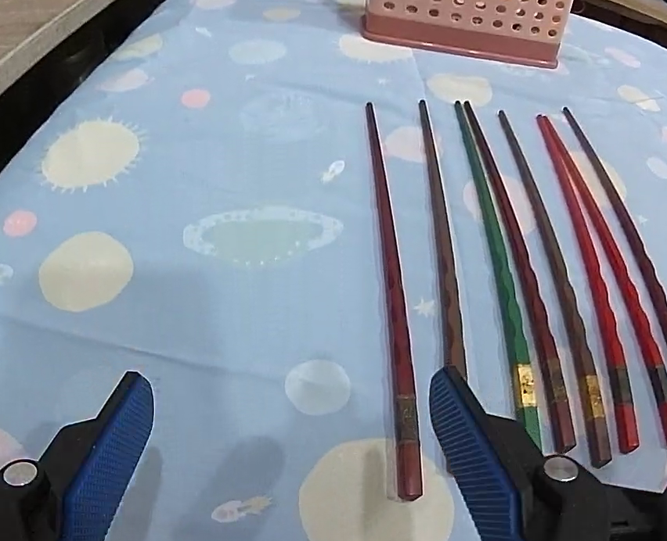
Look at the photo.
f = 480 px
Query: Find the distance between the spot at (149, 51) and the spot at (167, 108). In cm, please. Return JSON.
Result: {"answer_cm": 9.5}
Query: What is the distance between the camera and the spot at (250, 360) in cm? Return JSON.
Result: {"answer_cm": 18.6}
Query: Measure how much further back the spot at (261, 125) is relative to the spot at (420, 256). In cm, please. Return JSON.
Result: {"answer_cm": 5.6}
